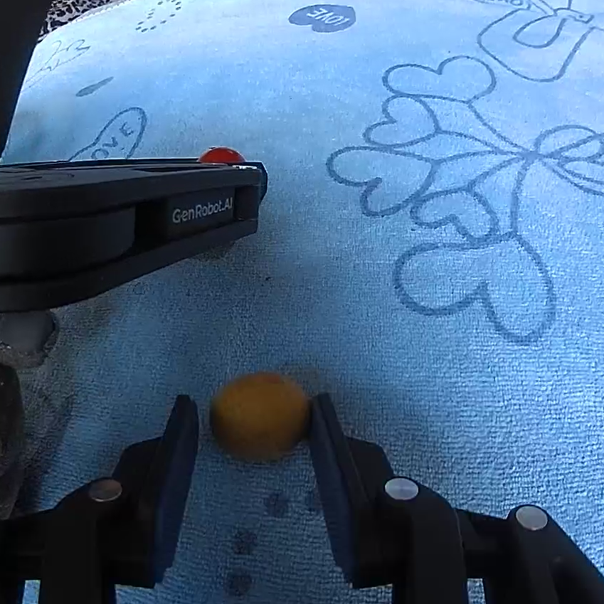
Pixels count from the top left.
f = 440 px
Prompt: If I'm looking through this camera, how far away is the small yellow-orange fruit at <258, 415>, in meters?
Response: 0.113 meters.

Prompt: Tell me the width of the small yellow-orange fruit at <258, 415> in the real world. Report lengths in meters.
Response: 0.027 meters.

